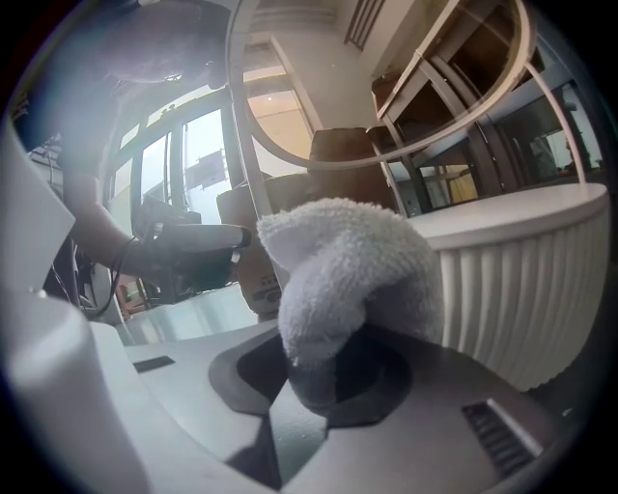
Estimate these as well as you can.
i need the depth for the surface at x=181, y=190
About 135.0 cm.
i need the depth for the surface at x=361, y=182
About 58.1 cm.
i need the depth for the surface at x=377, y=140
About 66.2 cm.
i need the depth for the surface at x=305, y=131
About 160.8 cm.
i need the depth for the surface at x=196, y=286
About 17.8 cm.
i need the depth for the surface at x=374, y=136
About 65.7 cm.
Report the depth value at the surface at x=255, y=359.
The depth is 6.0 cm.
